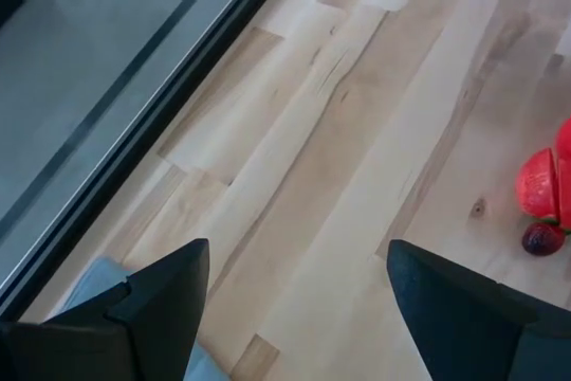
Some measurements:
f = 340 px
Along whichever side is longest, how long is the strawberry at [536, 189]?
4.4 centimeters
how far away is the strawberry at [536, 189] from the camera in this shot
21.6 centimeters
